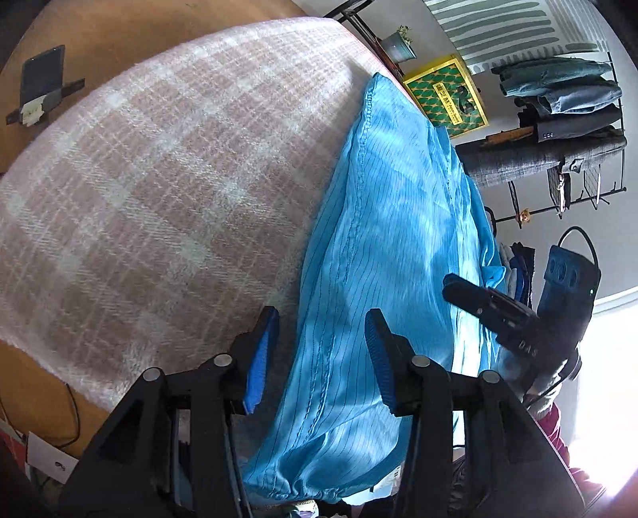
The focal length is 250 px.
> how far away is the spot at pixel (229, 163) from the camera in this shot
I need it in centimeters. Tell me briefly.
Estimated at 12.7 centimeters.
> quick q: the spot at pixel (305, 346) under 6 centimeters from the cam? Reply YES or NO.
NO
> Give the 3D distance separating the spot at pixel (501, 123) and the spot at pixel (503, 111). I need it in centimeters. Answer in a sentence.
They're about 9.3 centimeters apart.
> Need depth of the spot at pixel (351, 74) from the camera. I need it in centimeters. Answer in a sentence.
The spot at pixel (351, 74) sits about 27.3 centimeters away.
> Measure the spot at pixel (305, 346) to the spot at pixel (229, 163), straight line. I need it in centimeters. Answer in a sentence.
That's roughly 11.0 centimeters.
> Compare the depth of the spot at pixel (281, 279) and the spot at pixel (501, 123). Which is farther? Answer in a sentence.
I think the spot at pixel (501, 123).
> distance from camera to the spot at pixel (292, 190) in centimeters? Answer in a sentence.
That's 15.5 centimeters.
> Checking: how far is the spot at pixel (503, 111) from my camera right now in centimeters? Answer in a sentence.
It's about 88.2 centimeters away.
